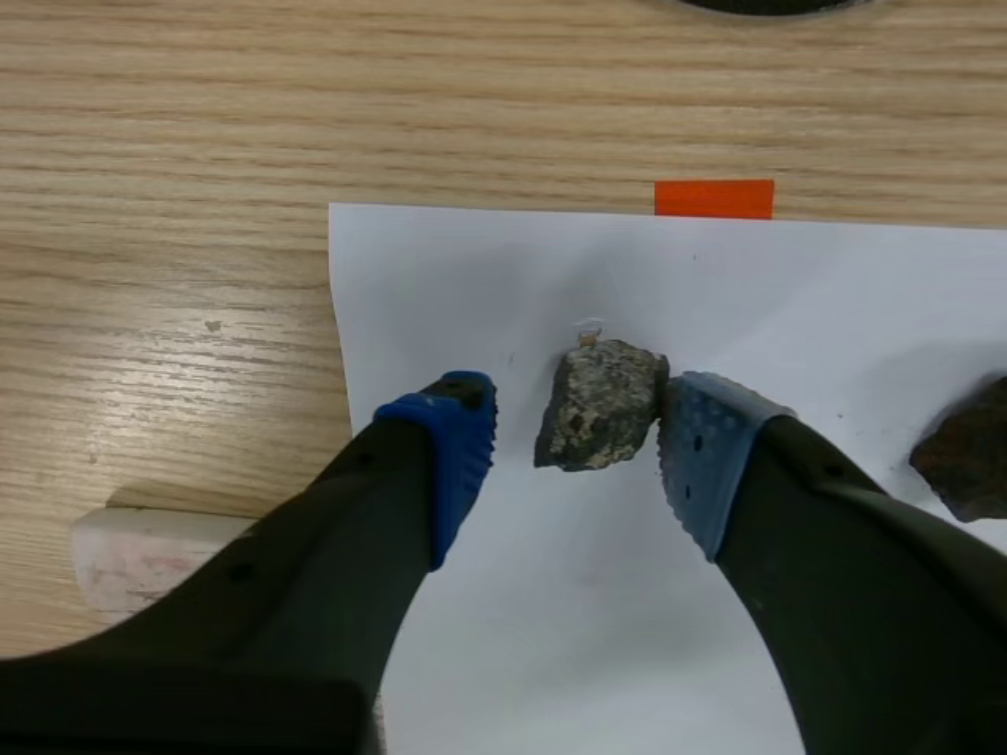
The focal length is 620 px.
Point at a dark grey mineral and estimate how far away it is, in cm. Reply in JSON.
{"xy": [609, 384], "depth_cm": 11.6}
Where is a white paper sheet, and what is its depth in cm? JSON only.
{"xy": [575, 628], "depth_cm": 15.9}
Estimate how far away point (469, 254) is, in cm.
11.8
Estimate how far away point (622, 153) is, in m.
0.107
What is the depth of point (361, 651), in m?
0.092
